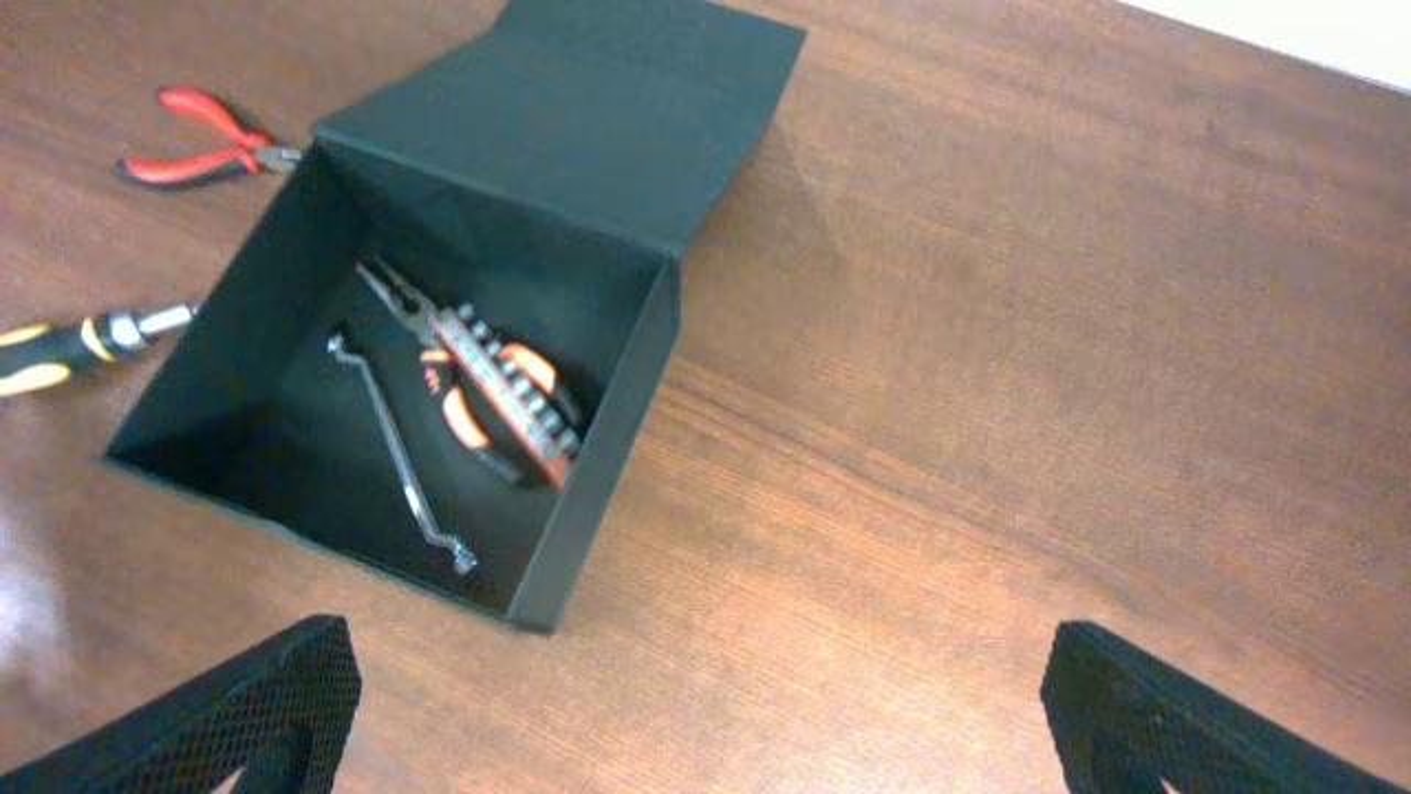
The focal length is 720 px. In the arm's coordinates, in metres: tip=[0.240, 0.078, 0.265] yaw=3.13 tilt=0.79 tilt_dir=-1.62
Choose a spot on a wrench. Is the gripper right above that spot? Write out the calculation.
Wrench: at (397, 451)
Spot straight below the gripper: (683, 665)
Error right in the image ≈ -0.153 m
Error up in the image ≈ 0.106 m
Image right, in the arm's axes = (cos(yaw), sin(yaw)) = (cos(3.13), sin(3.13)) = (-1.000, 0.012)
Image up, in the arm's axes = (-sin(yaw), cos(yaw)) = (-0.012, -1.000)
Move = error right · image right + error up · image up = -0.153 · (-1.000, 0.012) + 0.106 · (-0.012, -1.000) = (0.152, -0.108) m
Goal = tip + move = (0.240, 0.078) + (0.152, -0.108) = (0.392, -0.030) m
Distance to move = √(0.152² + (-0.108)²) = 0.186 m
Lined up (within 0.02 m)? 0.186 ≥ 0.02, so no
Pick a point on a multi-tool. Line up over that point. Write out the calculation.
Multi-tool: at (457, 415)
Spot straight below the gripper: (683, 665)
Error right in the image ≈ -0.119 m
Error up in the image ≈ 0.122 m
Image right, in the arm's axes = (cos(yaw), sin(yaw)) = (cos(3.13), sin(3.13)) = (-1.000, 0.012)
Image up, in the arm's axes = (-sin(yaw), cos(yaw)) = (-0.012, -1.000)
Move = error right · image right + error up · image up = -0.119 · (-1.000, 0.012) + 0.122 · (-0.012, -1.000) = (0.118, -0.123) m
Goal = tip + move = (0.240, 0.078) + (0.118, -0.123) = (0.358, -0.045) m
Distance to move = √(0.118² + (-0.123)²) = 0.170 m
Lined up before moving (within 0.02 m)? 0.170 ≥ 0.02, so no
